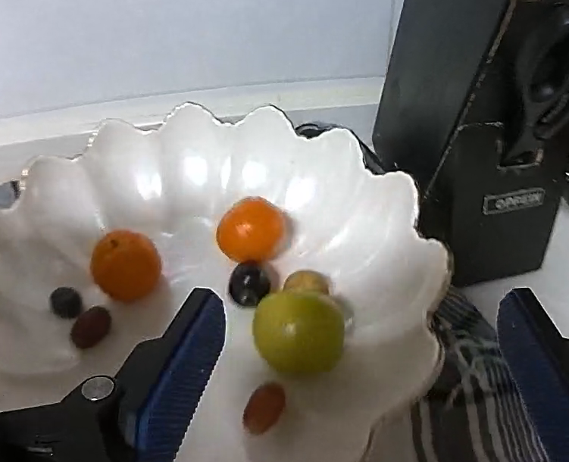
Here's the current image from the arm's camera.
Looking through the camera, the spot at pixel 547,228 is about 27.0 cm away.
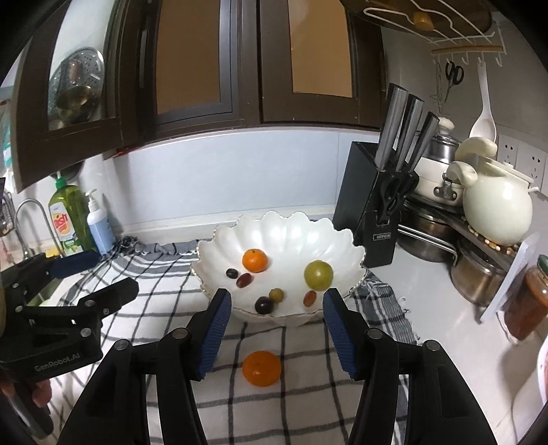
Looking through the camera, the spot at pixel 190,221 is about 48.9 cm away.
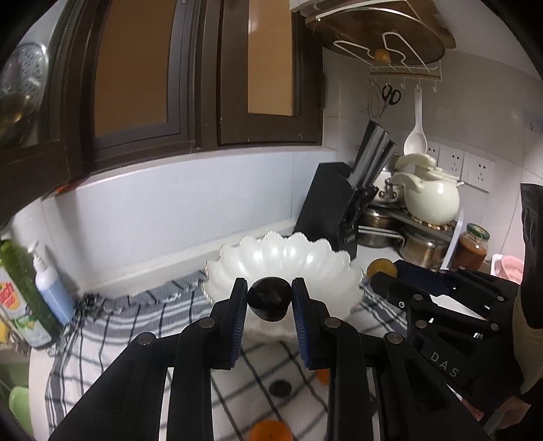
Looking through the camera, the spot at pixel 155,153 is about 41.0 cm away.
